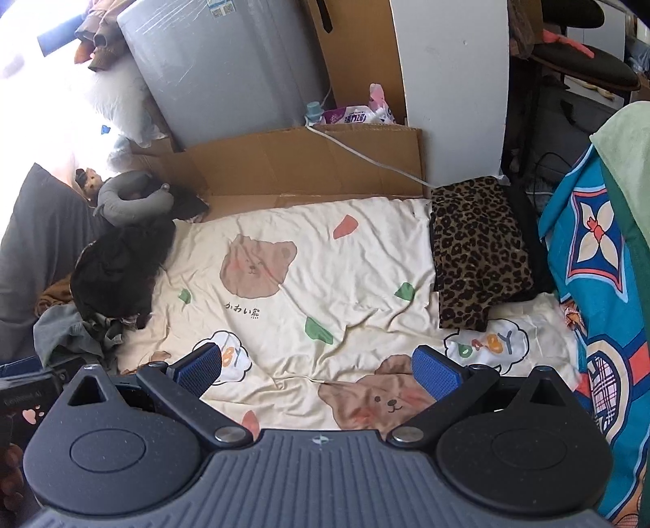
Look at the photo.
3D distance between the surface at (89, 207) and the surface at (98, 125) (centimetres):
29.7
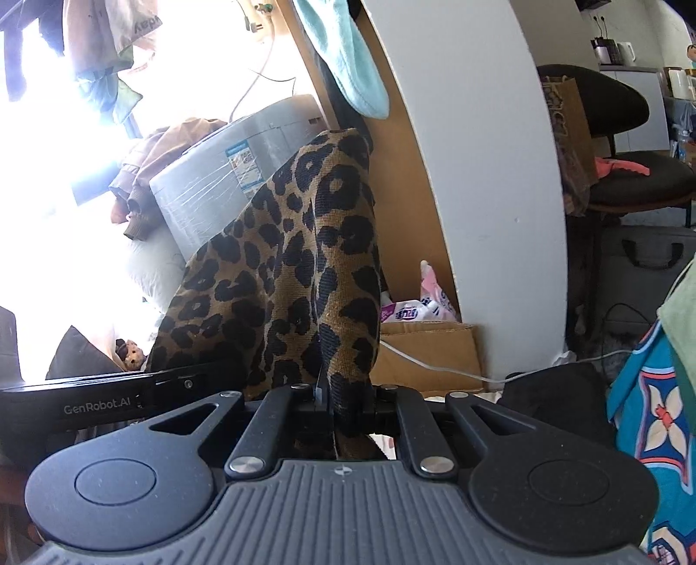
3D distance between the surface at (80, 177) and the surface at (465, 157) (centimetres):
127.5
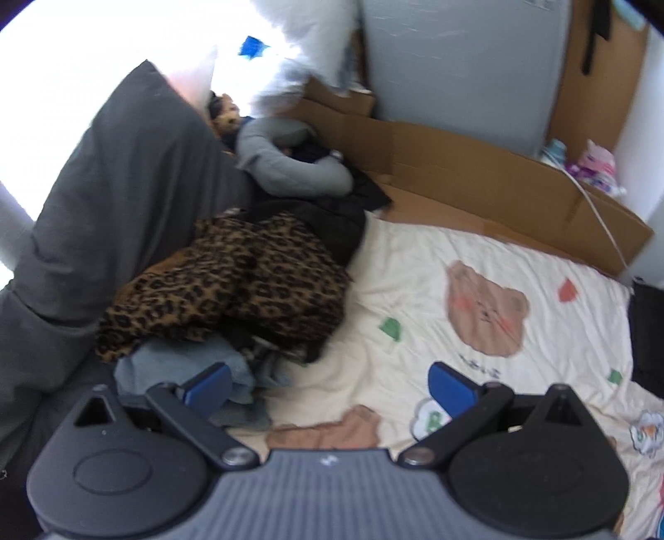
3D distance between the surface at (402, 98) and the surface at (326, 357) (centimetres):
58.1
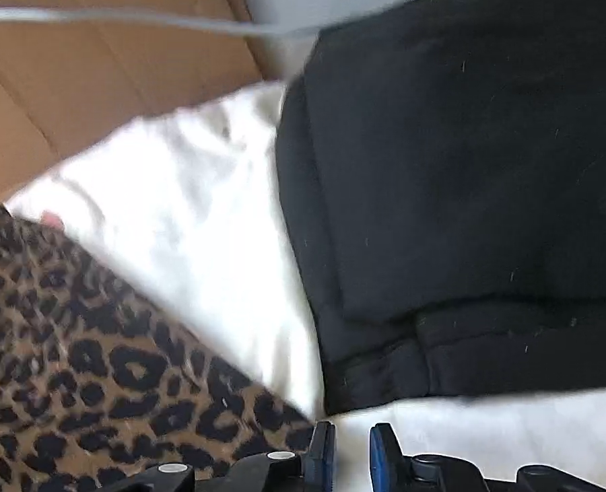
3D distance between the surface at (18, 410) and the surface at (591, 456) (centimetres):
29.3
